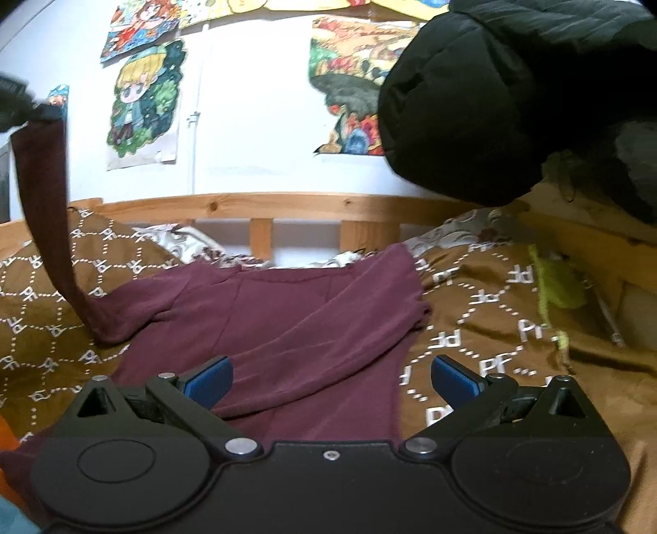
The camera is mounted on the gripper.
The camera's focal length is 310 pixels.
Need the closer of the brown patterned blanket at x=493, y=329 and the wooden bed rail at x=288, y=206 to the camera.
brown patterned blanket
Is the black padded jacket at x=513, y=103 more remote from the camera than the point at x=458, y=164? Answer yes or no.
No.
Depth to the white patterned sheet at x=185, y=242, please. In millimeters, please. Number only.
594
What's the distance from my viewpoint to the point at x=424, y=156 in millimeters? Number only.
345
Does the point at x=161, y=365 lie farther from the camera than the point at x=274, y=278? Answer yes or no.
No.
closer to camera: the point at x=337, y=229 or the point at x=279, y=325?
point at x=279, y=325
